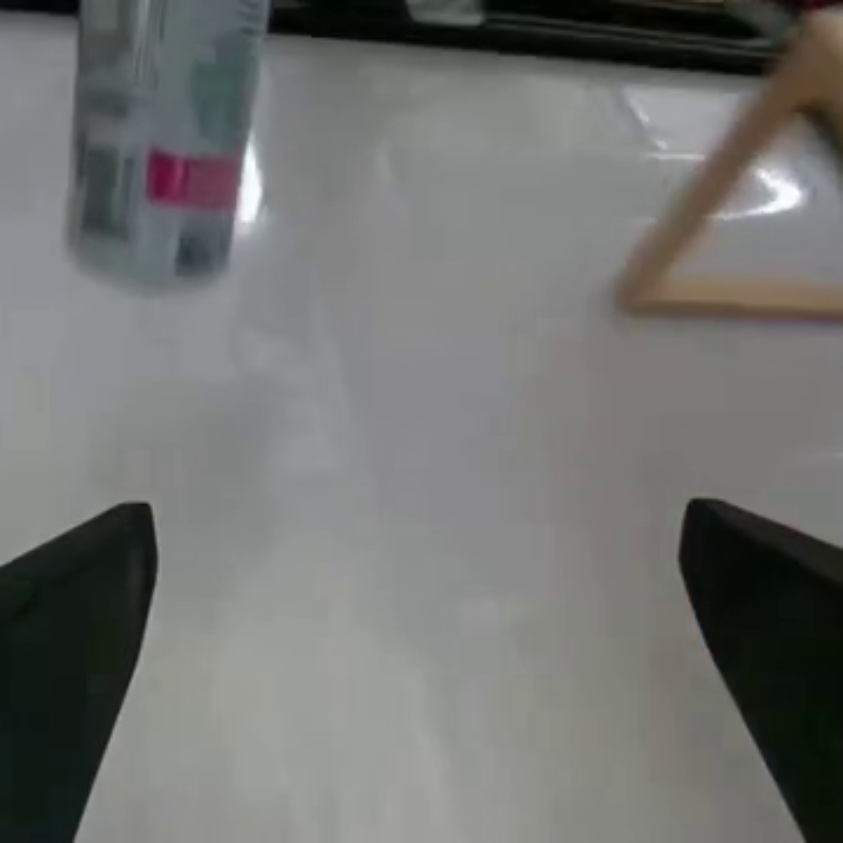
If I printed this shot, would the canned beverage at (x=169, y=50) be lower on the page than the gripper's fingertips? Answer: No.
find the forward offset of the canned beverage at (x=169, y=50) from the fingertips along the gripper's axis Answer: The canned beverage: 0.15 meters.
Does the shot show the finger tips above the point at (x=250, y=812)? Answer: Yes.
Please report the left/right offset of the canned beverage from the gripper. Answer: From here, 0.06 meters left.
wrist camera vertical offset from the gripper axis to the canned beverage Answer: You need 0.08 meters up.
